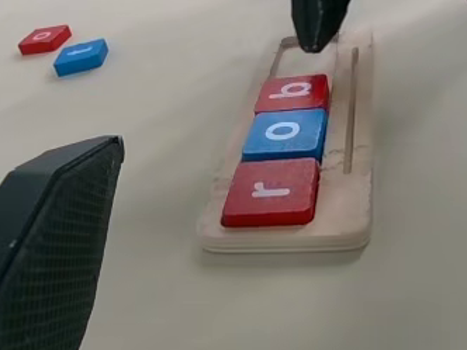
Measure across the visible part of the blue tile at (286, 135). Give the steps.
True size: about 3.1 cm
Opposite edges: (248, 135), (324, 135)
Apparent size = 324 - 248 = 76 px
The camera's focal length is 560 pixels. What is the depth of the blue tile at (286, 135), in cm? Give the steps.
Distance = focal length * true size / apparent size = 560 * 3.1 / 76 = 22.8 cm
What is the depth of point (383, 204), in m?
0.214
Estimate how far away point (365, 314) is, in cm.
16.8
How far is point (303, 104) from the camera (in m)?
0.239
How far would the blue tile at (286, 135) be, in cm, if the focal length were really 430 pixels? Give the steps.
Distance = focal length * true size / apparent size = 430 * 3.1 / 76 = 17.5 cm
